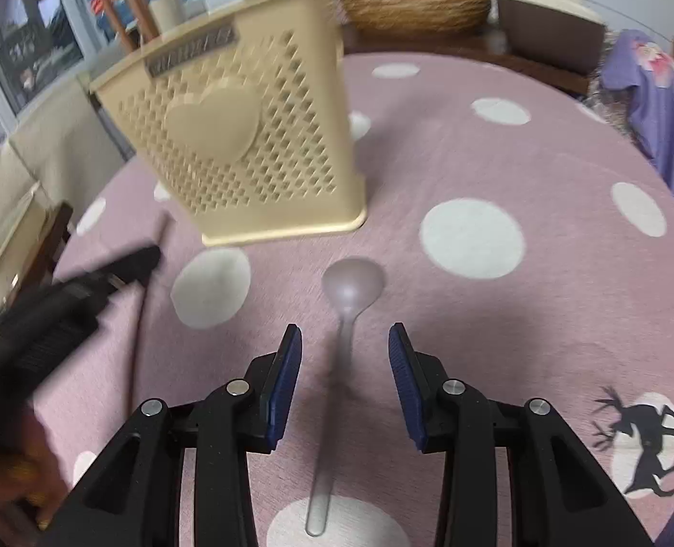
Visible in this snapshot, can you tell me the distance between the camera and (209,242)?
22.3 cm

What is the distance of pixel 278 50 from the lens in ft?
0.328

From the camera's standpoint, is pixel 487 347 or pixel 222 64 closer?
pixel 222 64

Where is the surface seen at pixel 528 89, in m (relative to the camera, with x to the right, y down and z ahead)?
(0.271, -0.258, 0.291)

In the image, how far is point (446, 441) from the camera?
60 millimetres

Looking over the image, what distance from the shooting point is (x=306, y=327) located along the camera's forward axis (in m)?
0.169

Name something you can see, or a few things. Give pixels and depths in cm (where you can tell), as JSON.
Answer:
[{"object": "holder", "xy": [239, 139], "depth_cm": 14.2}, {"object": "pink dotted tablecloth", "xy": [512, 331], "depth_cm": 14.1}, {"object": "wicker basket", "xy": [416, 5]}, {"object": "chopstick", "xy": [137, 341], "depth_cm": 18.8}, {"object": "translucent spoon", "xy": [353, 279], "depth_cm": 18.0}]

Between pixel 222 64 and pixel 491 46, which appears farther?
pixel 491 46

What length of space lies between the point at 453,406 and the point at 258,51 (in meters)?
0.150

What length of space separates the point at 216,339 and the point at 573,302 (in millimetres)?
227

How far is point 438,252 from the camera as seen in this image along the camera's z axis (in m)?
0.179

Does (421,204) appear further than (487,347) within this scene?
Yes

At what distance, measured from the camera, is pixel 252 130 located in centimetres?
13.7

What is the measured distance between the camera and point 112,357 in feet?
0.602

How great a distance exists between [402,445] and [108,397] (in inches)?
8.38

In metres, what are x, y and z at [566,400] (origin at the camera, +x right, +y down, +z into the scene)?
(0.120, 0.070, 0.111)

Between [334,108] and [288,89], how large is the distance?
2.6 centimetres

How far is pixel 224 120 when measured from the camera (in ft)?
0.428
